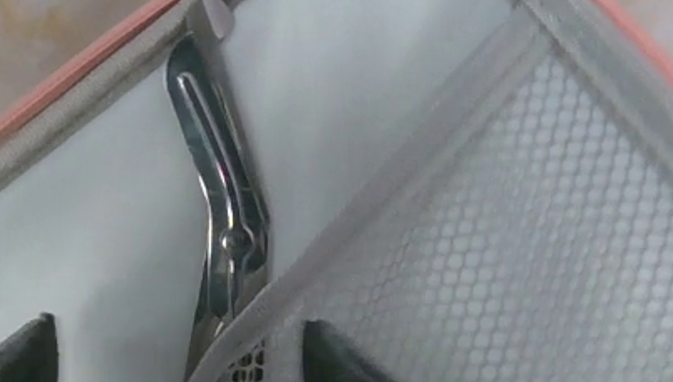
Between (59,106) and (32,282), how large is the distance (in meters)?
0.043

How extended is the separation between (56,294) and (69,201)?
0.89 inches

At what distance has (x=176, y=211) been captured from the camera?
0.174 meters

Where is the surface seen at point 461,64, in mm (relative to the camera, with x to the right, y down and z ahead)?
(30, -31, 192)

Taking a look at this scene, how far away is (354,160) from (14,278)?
0.089m

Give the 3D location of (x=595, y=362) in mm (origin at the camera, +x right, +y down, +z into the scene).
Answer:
(67, 46, 206)

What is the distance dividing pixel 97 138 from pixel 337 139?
2.35 inches

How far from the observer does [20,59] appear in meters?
0.263

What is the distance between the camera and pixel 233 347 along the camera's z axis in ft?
0.577

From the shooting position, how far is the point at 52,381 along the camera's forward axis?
129mm

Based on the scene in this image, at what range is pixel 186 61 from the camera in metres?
0.174

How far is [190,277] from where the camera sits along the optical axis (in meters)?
0.175

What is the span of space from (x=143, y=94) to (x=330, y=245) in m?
0.060

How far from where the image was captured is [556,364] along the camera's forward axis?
205 mm

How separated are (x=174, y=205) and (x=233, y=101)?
1.16 inches

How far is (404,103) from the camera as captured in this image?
0.190 meters

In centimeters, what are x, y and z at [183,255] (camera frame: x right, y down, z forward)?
(-3.8, 1.6, 17.5)

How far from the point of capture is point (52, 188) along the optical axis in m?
0.165
